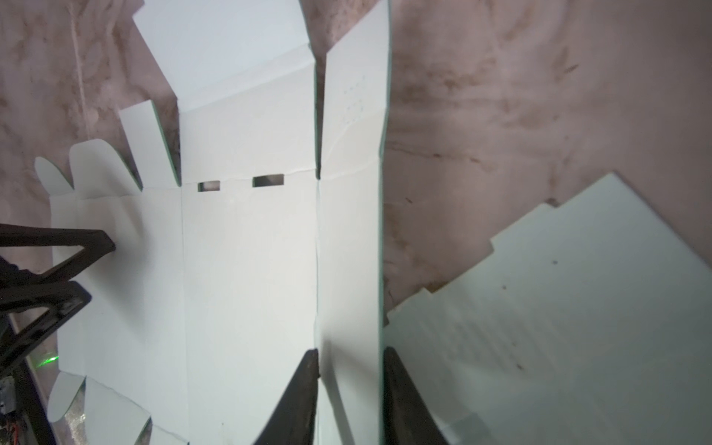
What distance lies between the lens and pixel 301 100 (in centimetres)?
10.8

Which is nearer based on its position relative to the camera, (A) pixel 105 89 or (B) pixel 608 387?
(B) pixel 608 387

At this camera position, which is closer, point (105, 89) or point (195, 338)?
point (195, 338)

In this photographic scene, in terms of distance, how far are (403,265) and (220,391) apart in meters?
0.12

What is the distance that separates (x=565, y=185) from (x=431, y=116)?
45 millimetres

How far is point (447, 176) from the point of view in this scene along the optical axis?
8.8 cm

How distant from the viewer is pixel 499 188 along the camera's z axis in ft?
0.27

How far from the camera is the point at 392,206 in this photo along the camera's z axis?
9.6 cm

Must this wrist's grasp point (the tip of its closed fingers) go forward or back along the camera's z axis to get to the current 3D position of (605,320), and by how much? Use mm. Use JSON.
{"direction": "back", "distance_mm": 23}

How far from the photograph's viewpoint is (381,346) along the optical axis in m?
0.08

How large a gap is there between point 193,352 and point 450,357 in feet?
0.47

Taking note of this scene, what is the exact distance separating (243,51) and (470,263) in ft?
0.43

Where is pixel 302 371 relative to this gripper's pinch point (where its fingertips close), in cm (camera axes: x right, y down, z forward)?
(-1.4, -0.5, -1.4)

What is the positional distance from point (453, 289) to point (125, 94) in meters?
0.23

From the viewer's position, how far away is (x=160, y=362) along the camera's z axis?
0.535ft

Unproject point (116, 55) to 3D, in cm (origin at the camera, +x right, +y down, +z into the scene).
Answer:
(-16.3, -10.8, 17.5)

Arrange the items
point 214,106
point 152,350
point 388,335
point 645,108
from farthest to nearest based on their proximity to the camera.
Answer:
1. point 152,350
2. point 214,106
3. point 388,335
4. point 645,108

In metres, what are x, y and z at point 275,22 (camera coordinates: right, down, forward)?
(-0.032, -0.079, 0.107)

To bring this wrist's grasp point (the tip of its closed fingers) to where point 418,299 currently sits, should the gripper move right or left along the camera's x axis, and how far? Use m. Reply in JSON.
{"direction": "right", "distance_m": 0.027}

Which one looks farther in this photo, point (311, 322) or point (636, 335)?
point (311, 322)

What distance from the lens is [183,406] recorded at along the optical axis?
0.15 meters

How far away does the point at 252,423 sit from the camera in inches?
4.92

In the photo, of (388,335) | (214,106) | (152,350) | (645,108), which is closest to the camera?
(645,108)

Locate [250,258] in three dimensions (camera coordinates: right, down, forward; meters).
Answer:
(-0.049, 0.018, 0.123)

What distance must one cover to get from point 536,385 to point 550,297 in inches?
1.06

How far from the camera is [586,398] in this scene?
7.4cm

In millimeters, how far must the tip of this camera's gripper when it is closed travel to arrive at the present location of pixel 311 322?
22
